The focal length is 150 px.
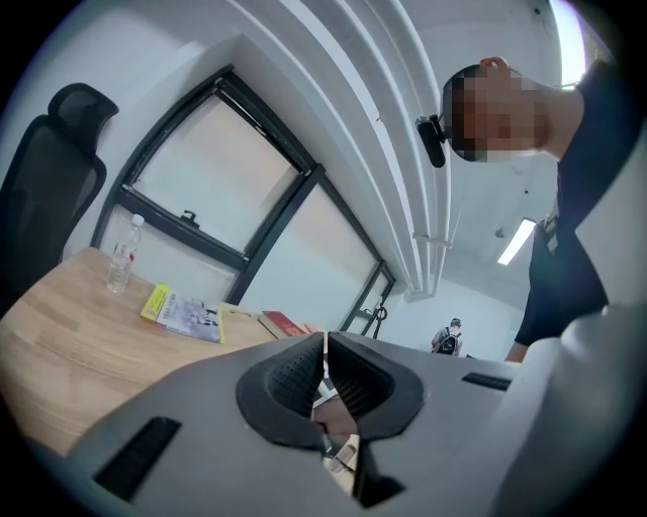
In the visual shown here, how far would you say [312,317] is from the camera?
5.543ft

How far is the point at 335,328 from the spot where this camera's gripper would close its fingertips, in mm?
2240

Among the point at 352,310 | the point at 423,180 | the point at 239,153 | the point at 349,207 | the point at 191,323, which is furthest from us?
the point at 352,310

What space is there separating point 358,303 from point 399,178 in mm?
1789

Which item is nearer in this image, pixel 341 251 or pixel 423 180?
pixel 423 180

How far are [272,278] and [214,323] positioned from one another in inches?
29.31

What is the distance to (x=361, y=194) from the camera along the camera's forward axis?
117.6 centimetres

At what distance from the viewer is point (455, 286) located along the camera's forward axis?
2934 mm

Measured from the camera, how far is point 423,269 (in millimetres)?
2300

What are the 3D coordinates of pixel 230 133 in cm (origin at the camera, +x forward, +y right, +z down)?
(66.3, -54.8, -73.1)

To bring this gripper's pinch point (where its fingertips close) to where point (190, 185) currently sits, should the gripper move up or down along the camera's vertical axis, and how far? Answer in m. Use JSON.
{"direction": "up", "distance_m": 0.459}

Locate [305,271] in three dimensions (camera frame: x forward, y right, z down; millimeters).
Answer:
(1406, -174, 125)

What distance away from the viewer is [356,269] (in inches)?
77.24

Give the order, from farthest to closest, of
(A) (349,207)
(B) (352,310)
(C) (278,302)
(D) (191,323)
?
(B) (352,310) → (A) (349,207) → (C) (278,302) → (D) (191,323)

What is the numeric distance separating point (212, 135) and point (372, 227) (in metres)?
1.564

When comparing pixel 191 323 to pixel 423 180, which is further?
pixel 423 180

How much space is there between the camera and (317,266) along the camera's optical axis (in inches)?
58.51

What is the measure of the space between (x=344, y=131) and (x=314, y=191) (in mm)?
513

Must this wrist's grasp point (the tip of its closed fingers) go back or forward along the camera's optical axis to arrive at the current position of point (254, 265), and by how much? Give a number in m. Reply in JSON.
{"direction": "forward", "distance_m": 0.853}

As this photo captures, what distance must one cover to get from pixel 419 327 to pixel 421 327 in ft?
0.153

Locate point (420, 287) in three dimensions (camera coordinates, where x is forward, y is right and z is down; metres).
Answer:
(3.163, 2.213, 0.686)

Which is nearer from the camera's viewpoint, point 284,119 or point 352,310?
point 284,119

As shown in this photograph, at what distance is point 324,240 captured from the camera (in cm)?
144.2

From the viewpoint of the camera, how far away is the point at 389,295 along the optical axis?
115.90 inches

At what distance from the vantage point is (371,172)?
113.0 centimetres

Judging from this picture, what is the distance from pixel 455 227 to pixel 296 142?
169.1 cm

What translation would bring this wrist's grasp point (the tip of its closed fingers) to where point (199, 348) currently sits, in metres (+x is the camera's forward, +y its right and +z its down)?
(0.209, -0.359, 0.204)
